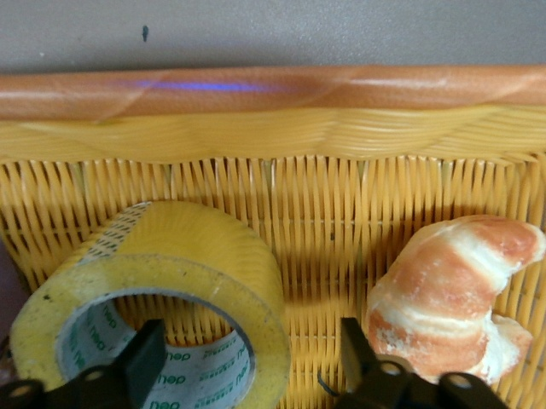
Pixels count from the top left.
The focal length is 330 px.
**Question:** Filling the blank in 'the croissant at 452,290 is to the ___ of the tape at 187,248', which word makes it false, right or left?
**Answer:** left

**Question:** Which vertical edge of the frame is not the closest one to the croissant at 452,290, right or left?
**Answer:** left

